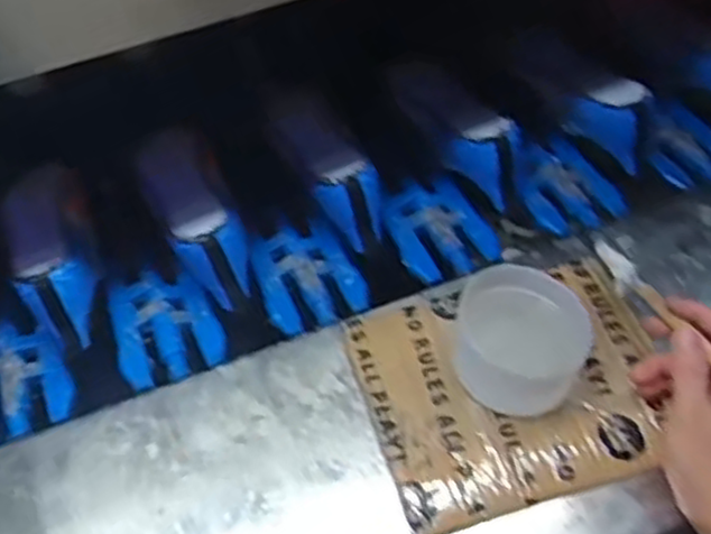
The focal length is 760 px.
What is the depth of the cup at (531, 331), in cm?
58.8
